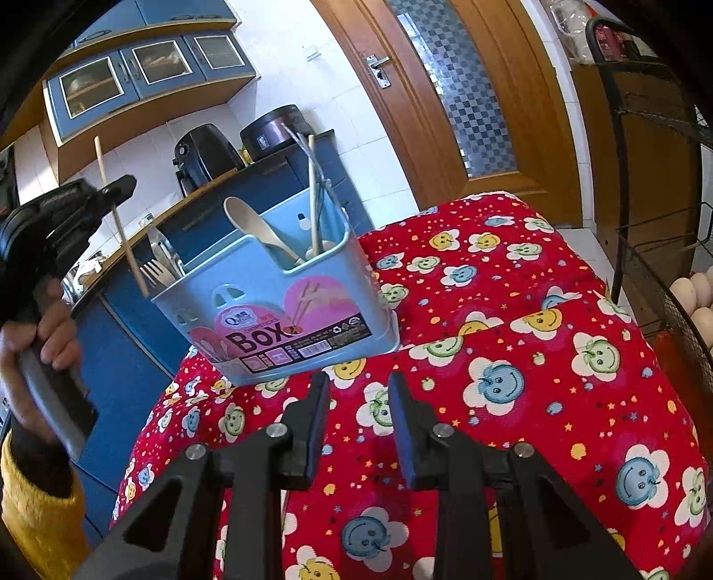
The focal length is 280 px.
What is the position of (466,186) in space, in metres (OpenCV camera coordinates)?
(0.520, -0.589, 1.142)

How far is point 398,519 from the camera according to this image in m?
0.116

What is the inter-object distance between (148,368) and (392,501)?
67.5 centimetres

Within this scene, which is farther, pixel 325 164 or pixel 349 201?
pixel 349 201

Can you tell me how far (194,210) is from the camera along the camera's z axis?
645 millimetres

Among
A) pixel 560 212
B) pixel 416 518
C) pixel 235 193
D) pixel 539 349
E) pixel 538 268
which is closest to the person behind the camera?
pixel 416 518

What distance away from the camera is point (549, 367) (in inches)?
5.36

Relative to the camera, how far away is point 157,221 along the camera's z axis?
534 millimetres

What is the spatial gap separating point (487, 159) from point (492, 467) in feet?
4.344

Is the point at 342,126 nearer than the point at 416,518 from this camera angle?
No

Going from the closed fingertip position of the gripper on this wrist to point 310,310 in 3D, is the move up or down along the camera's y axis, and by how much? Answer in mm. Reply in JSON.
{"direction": "up", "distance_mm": 36}

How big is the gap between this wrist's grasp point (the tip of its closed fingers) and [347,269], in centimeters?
8.5

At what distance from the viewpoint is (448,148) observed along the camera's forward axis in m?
1.046

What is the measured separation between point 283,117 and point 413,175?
0.676 meters

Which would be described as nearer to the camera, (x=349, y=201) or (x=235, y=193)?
(x=235, y=193)

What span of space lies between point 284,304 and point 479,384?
14.4 cm

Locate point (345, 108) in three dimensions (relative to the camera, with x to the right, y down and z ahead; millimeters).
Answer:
(-62, -990, 1078)

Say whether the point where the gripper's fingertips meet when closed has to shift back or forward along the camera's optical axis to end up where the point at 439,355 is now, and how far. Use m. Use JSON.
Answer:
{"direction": "forward", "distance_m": 0.049}

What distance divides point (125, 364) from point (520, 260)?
2.549 ft

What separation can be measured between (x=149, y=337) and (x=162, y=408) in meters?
0.335

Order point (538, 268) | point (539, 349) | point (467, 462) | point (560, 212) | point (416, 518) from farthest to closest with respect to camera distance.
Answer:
point (560, 212) > point (538, 268) > point (539, 349) > point (416, 518) > point (467, 462)

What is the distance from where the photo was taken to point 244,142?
1.051 metres

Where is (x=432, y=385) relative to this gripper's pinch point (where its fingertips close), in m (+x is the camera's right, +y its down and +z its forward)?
(0.047, 0.012, 0.038)

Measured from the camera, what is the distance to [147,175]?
0.859m

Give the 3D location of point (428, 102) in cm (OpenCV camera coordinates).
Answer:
(31.1, -90.9, 91.7)

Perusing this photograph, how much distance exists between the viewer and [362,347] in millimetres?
223

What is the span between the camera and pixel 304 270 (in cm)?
17.9
